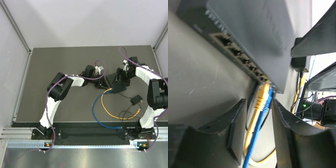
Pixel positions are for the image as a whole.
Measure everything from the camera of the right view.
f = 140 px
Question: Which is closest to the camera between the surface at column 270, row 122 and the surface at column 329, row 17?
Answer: The surface at column 329, row 17.

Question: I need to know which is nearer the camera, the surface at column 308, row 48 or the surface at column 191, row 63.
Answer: The surface at column 191, row 63.

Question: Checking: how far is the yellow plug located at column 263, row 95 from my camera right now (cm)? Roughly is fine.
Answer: Roughly 16 cm.

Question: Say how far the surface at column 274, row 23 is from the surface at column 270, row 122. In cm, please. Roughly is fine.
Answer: Roughly 17 cm.

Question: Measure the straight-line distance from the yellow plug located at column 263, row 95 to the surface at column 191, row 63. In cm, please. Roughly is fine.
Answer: Roughly 9 cm.

